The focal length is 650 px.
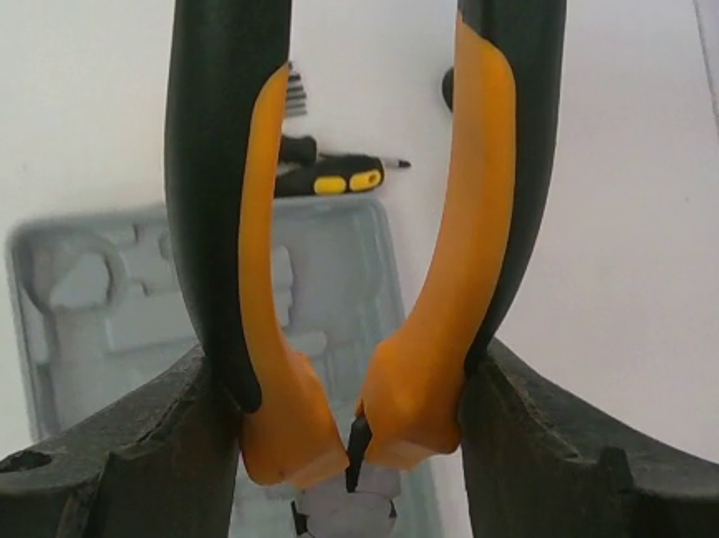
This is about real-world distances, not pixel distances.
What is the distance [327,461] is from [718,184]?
59.9cm

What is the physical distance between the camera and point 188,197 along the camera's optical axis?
86 millimetres

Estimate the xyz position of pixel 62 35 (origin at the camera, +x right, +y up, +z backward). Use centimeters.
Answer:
(-15.2, 11.9, -32.7)

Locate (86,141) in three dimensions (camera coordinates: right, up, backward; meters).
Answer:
(-0.138, 0.065, -0.326)

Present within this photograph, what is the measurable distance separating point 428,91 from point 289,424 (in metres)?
0.363

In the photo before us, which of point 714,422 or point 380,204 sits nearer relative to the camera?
point 380,204

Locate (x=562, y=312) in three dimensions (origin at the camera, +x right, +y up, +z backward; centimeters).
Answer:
(15.0, -3.2, -47.8)

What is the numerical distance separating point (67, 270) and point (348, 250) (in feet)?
0.513

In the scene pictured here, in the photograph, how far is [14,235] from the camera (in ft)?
0.942

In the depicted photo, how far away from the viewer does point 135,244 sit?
32.1 cm

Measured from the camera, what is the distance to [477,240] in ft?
0.327

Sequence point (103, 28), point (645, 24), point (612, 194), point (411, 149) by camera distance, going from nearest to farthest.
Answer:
point (103, 28)
point (411, 149)
point (612, 194)
point (645, 24)

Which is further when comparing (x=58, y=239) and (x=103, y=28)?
(x=103, y=28)

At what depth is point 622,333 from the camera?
50.7 centimetres

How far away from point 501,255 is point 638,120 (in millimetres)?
522

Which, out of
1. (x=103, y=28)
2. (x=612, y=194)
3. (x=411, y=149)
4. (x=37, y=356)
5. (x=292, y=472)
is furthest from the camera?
(x=612, y=194)

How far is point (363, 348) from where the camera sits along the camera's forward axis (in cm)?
38.2

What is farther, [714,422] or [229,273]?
[714,422]

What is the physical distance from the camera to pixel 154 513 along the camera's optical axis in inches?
3.15

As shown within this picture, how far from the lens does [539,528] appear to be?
8.7 centimetres

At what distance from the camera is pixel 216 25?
0.074 metres

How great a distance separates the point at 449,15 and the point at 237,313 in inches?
16.51
